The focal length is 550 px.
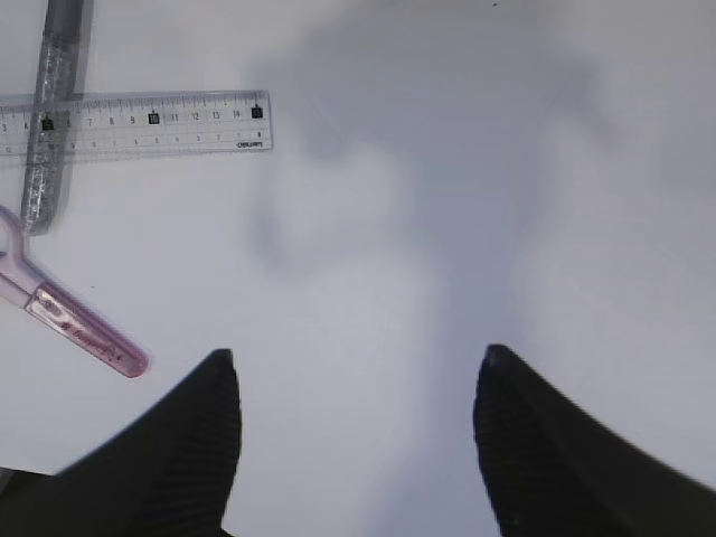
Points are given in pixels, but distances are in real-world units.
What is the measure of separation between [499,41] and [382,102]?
63mm

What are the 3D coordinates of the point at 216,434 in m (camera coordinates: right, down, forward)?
(-0.026, 0.034, 0.099)

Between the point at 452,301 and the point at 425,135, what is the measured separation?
0.087 meters

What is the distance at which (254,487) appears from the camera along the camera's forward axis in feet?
1.022

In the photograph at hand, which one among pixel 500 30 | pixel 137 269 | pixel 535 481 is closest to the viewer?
pixel 535 481

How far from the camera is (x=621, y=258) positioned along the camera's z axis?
0.282m

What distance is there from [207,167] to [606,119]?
20.1cm

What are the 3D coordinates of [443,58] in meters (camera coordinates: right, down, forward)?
(0.041, -0.093, 0.270)

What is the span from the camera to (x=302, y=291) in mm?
292

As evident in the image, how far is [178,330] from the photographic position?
0.298 meters

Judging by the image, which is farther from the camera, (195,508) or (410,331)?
(410,331)

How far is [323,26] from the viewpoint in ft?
0.884

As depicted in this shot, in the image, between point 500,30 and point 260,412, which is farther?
point 260,412

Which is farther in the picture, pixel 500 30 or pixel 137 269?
pixel 137 269

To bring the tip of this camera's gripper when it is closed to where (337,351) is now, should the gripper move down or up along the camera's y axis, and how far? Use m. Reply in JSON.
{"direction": "down", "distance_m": 0.031}

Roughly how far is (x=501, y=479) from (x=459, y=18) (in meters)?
0.225

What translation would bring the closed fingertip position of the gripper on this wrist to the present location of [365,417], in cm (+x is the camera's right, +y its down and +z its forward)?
(0.4, 6.8, 18.2)

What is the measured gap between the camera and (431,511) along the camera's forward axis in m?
0.311

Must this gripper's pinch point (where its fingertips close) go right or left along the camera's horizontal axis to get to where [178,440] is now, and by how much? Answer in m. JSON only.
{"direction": "left", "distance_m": 0.026}

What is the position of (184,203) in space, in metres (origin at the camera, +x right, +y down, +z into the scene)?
(-0.092, -0.023, 0.286)

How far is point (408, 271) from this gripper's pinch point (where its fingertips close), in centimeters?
17.0

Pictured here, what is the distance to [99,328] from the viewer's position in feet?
0.971

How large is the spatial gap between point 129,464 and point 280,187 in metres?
0.218

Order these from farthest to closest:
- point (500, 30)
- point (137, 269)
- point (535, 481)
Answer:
point (137, 269)
point (500, 30)
point (535, 481)

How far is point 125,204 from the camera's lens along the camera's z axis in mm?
287

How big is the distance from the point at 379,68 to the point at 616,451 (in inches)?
8.96

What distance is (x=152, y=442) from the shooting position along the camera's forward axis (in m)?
0.080
